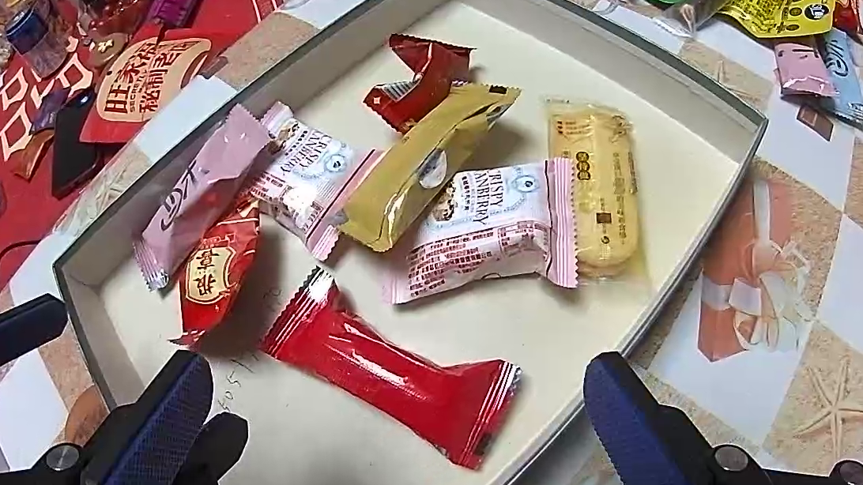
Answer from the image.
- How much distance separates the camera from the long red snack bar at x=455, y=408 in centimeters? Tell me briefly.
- The camera is separated from the long red snack bar at x=455, y=408 by 15.5 cm.
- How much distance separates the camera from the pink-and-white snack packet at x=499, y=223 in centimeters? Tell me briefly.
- The camera is separated from the pink-and-white snack packet at x=499, y=223 by 17.4 cm.
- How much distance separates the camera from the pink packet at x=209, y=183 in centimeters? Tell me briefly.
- The camera is separated from the pink packet at x=209, y=183 by 21.0 cm.
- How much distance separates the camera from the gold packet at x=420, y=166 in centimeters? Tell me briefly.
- The camera is separated from the gold packet at x=420, y=166 by 18.2 cm.
